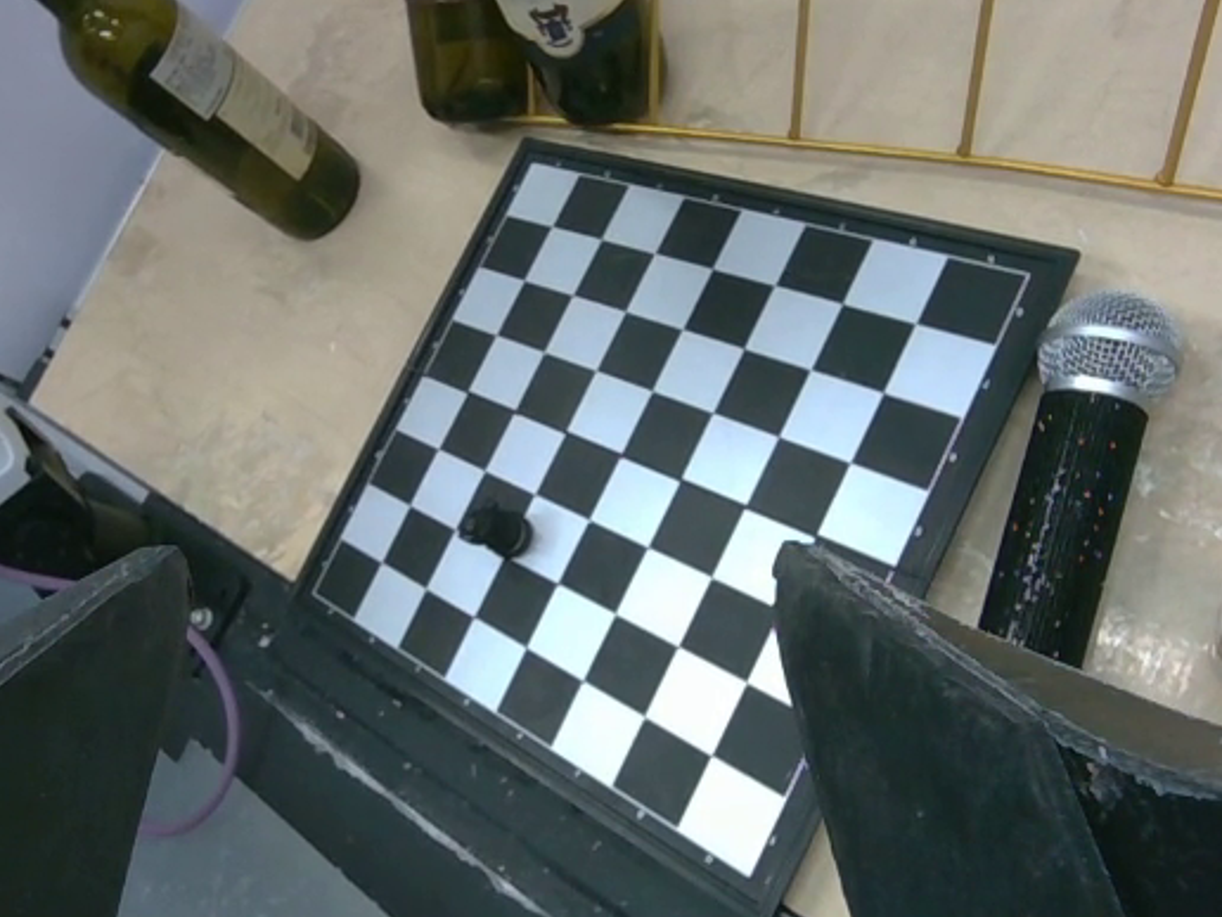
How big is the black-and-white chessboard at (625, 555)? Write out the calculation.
Real size ≈ 31.2 cm
Opposite edges: (527, 766), (794, 196)
Apparent size = √((794 − 527)² + (766 − 196)²) = 629 px
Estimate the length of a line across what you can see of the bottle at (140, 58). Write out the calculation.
Real size ≈ 6.8 cm
Opposite edges: (105, 100), (183, 8)
Apparent size = √((183 − 105)² + (100 − 8)²) = 121 px
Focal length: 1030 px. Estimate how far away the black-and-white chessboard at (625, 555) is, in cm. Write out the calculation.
Distance = focal length × real size / apparent size = 1030 × 31.2 / 629 = 51.1 cm
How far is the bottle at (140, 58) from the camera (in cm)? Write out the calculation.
Distance = focal length × real size / apparent size = 1030 × 6.8 / 121 = 57.9 cm
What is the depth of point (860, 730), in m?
0.121
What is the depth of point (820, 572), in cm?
13.4
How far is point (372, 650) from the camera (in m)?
0.561
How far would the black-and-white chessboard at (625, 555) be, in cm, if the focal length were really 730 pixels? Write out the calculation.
Distance = focal length × real size / apparent size = 730 × 31.2 / 629 = 36.2 cm
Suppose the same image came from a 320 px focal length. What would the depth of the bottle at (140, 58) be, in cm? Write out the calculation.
Distance = focal length × real size / apparent size = 320 × 6.8 / 121 = 18.0 cm
